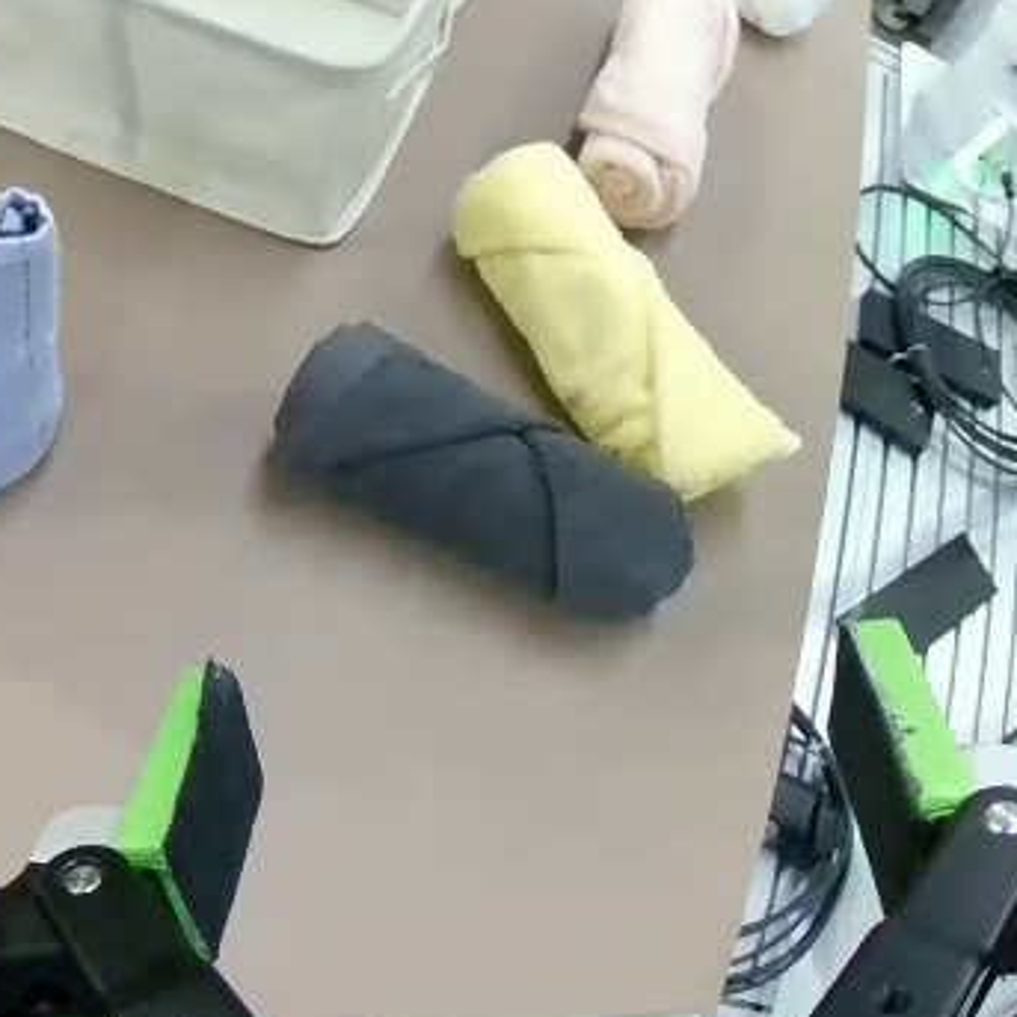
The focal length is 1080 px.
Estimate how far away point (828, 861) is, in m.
0.611
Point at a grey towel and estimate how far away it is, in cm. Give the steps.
Position in the image: (395, 437)
Opposite edges: (295, 379), (676, 585)
Size in pixels = √((676 − 295)² + (585 − 379)²) = 433 px
Actual size ≈ 20.4 cm
Distance = focal length × actual size / size in pixels = 1080 × 20.4 / 433 = 50.9 cm
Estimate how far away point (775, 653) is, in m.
0.555
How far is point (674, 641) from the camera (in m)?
0.547
